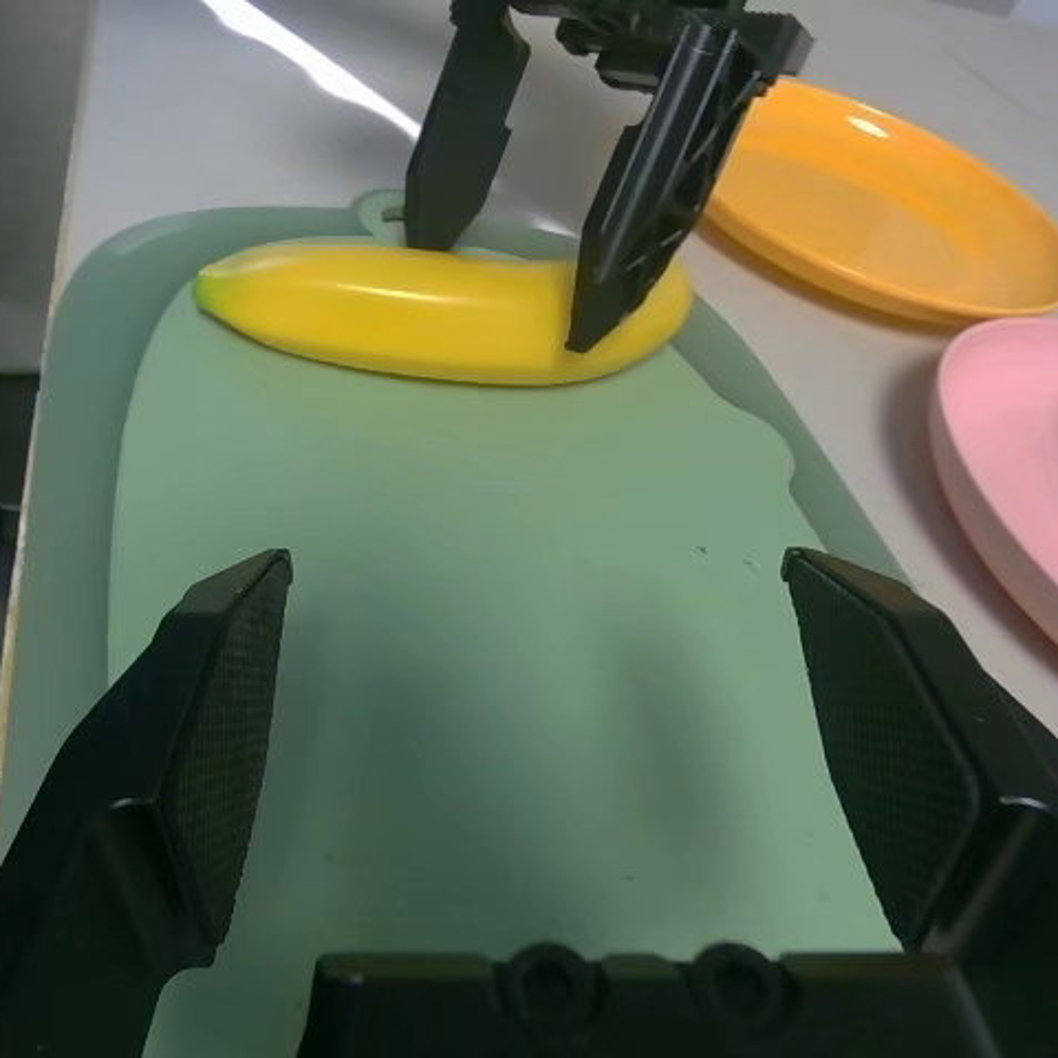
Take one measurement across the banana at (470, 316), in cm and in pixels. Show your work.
Real size ≈ 14.7 cm
Edge pixels: (196, 299), (678, 329)
Size in pixels = √((678 - 196)² + (329 - 299)²) = 483 px
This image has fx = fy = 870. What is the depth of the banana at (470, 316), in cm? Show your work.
Depth = focal length · real size / size in pixels = 870 · 14.7 / 483 = 26.5 cm
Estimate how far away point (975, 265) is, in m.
0.38
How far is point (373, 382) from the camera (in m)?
0.25
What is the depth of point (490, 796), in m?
0.17
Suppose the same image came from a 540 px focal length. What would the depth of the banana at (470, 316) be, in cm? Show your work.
Depth = focal length · real size / size in pixels = 540 · 14.7 / 483 = 16.4 cm
